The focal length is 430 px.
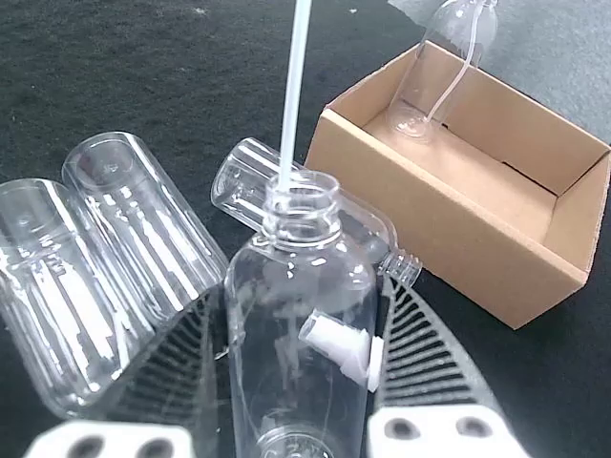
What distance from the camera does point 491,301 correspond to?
0.780ft

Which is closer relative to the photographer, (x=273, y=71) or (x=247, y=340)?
(x=247, y=340)

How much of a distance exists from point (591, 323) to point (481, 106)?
0.179 metres

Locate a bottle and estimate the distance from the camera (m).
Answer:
(297, 258), 0.119 m

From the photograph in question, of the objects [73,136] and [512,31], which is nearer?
[73,136]

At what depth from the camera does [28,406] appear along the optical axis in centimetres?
15.8

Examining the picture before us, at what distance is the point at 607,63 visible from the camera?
56.7cm

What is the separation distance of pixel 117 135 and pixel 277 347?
0.138 m

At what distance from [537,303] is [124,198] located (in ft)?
0.690

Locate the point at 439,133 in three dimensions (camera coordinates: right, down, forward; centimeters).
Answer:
(11.6, -7.5, 36.1)

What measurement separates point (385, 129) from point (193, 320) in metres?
0.269

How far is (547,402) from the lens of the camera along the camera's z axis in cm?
21.8

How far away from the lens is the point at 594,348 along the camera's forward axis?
0.247 m

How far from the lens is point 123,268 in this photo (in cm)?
18.9

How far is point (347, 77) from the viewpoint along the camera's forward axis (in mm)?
344

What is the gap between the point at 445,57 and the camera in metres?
0.313

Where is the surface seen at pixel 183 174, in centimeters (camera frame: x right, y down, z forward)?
(-6.5, -2.8, 24.2)

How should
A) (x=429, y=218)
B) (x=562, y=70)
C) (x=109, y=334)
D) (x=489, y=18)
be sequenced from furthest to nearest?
(x=562, y=70)
(x=489, y=18)
(x=429, y=218)
(x=109, y=334)
